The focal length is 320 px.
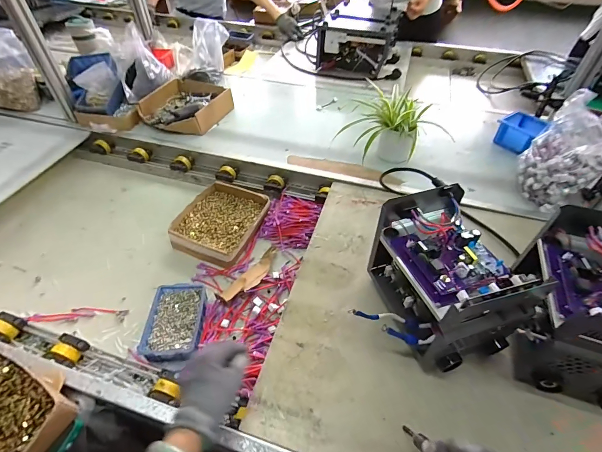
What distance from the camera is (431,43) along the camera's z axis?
1.60 meters

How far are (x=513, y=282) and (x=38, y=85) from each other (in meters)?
1.47

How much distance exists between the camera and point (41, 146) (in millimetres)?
987

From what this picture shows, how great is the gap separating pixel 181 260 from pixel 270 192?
287mm

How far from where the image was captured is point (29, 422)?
0.45 metres

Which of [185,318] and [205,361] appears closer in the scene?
[205,361]

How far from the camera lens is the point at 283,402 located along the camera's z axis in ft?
1.64

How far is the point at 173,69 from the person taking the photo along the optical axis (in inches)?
47.77

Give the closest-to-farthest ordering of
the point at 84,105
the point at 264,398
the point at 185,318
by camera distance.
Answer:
the point at 264,398
the point at 185,318
the point at 84,105

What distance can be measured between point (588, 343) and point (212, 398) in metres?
0.49

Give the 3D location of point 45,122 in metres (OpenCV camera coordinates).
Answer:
(-0.855, -0.344, 1.082)

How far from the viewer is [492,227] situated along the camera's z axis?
728mm

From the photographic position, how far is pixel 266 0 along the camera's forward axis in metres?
1.60

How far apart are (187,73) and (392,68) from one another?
80.6 centimetres

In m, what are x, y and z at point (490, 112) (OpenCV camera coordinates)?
(0.689, -0.411, 1.176)

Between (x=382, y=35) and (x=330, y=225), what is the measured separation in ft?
2.75

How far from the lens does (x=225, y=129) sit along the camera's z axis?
104.5 cm

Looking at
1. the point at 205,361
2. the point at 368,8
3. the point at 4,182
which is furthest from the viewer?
the point at 368,8

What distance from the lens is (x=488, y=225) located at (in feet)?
2.40

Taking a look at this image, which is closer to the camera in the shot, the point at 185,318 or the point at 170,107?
the point at 185,318

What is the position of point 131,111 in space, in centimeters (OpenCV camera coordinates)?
(-55.1, -37.3, 105.3)

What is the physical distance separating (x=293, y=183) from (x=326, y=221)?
0.20 m

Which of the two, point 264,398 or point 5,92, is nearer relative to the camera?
point 264,398
